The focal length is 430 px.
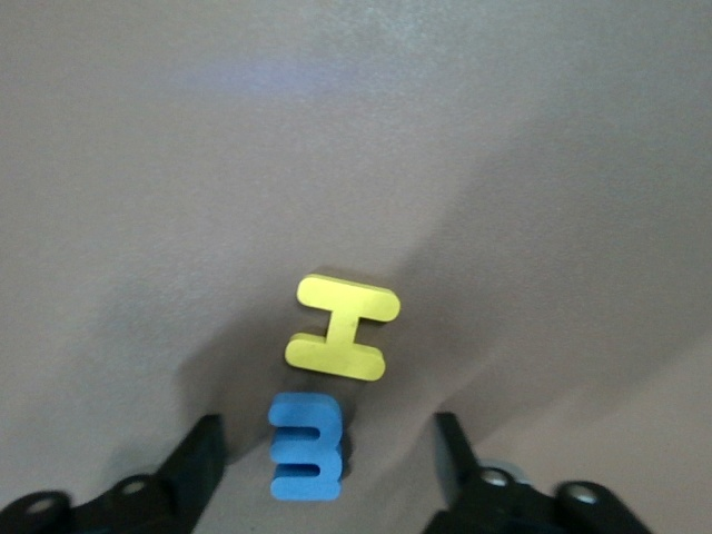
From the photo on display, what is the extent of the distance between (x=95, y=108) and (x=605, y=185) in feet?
0.521

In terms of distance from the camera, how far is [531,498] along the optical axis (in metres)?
0.106

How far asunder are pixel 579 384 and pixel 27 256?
188mm

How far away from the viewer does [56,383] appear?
14.4cm

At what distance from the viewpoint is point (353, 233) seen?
5.39 inches

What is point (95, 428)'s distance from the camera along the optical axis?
0.148 metres

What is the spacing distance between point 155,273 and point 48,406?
62 mm

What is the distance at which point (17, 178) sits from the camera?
0.430ft

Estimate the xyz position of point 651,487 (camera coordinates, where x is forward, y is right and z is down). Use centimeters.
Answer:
(15.9, 10.9, 8.2)

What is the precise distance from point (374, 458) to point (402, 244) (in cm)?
7.8

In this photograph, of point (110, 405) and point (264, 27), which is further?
point (110, 405)

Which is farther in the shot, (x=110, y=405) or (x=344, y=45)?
(x=110, y=405)

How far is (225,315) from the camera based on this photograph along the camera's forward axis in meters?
0.141

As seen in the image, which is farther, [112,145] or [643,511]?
[643,511]

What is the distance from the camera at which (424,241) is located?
0.138m

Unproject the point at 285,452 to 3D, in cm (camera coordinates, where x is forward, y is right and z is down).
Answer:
(14.3, -2.4, 6.1)

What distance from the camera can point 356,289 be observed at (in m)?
0.132

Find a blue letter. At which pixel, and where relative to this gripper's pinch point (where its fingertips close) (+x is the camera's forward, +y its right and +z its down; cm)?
[308, 450], offset (-2.1, -0.6, 0.1)
